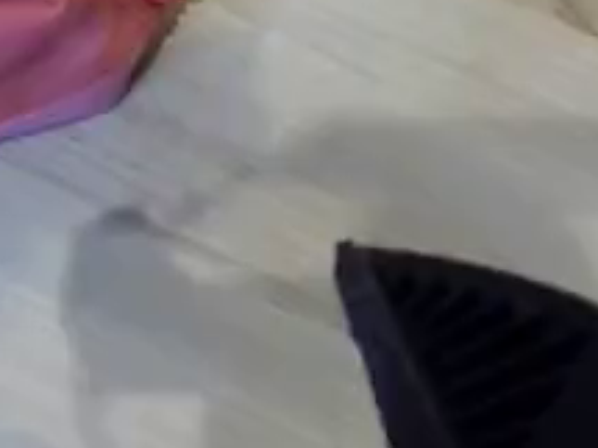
**Question:** Depth reading at the surface at [54, 1]?
A) 18.6 cm
B) 31.0 cm
**Answer:** B)

**Question:** Distance of the surface at [37, 9] from the lens?
A) 58.7 cm
B) 30.9 cm
C) 111.4 cm
**Answer:** B)

**Question:** Distance of the surface at [482, 237] from the lens?
A) 39.7 cm
B) 11.1 cm
C) 21.0 cm
D) 75.0 cm
**Answer:** A)

